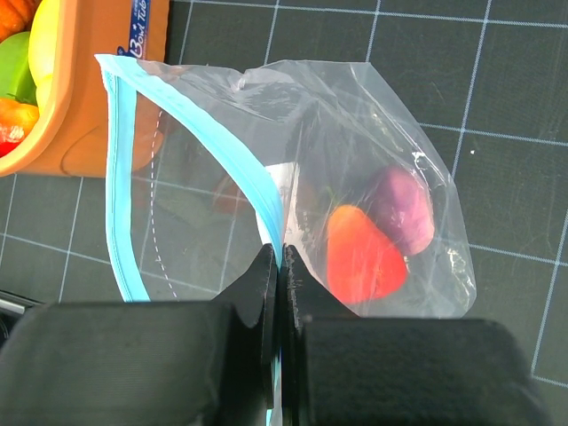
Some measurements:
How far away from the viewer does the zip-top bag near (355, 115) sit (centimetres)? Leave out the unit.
35.5
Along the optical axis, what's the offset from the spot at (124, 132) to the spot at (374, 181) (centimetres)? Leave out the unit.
20.0
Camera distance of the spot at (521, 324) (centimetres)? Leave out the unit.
32.3
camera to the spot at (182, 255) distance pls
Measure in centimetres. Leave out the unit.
39.6
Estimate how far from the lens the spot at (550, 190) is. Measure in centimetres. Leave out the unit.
32.0
